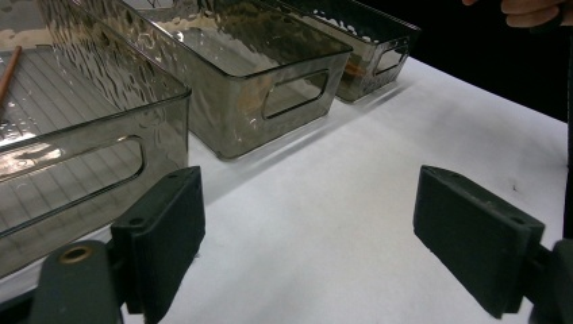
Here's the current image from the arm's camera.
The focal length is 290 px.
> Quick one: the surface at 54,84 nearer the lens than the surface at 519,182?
Yes
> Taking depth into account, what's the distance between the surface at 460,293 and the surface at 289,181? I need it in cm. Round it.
14
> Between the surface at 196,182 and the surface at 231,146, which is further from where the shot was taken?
surface at 231,146
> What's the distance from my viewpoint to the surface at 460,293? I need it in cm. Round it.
20
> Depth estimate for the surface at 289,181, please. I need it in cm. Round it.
24
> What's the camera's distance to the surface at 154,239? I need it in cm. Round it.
6
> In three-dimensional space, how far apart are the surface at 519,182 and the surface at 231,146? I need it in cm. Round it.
31
